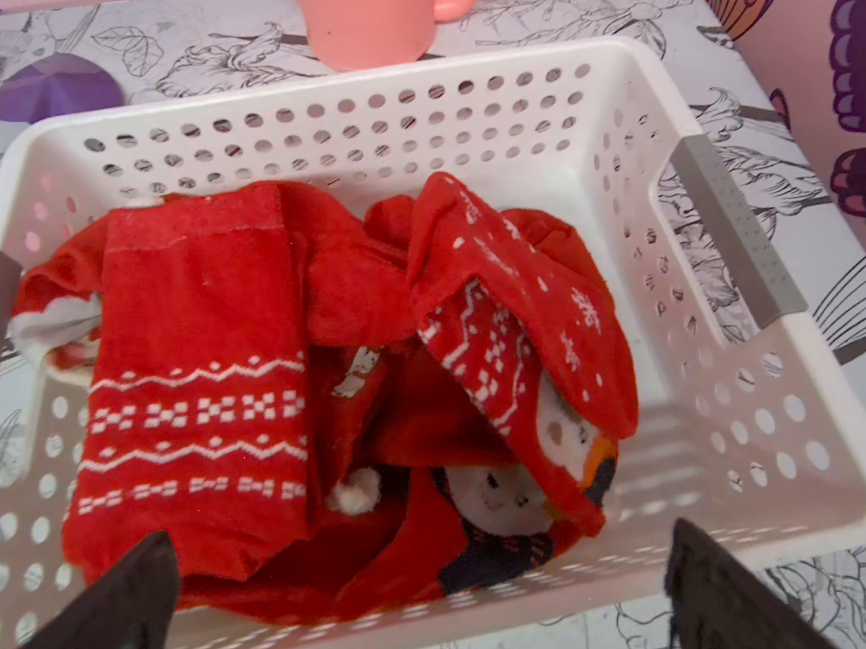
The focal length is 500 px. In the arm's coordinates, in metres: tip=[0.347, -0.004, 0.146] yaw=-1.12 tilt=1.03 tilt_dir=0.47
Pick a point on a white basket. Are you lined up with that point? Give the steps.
White basket: pixel (559, 126)
Spot straight below the gripper: (432, 581)
Gap right in the picture ~ 0.073 m
Gap up in the picture ~ 0.206 m
Picture right, in the arm's axes = (cos(yaw), sin(yaw)) = (cos(-1.12), sin(-1.12)) = (0.436, -0.900)
Picture up, in the arm's axes = (-sin(yaw), cos(yaw)) = (0.900, 0.436)
Move = gap right * picture right + gap up * picture up = 0.073 * (0.436, -0.900) + 0.206 * (0.900, 0.436) = (0.217, 0.024) m
Goal = tip + move = (0.347, -0.004) + (0.217, 0.024) = (0.564, 0.020) m
Distance to move = sqrt(0.217**2 + 0.024**2) = 0.218 m
Lined up (within 0.02 m)? 0.218 >= 0.02, so no
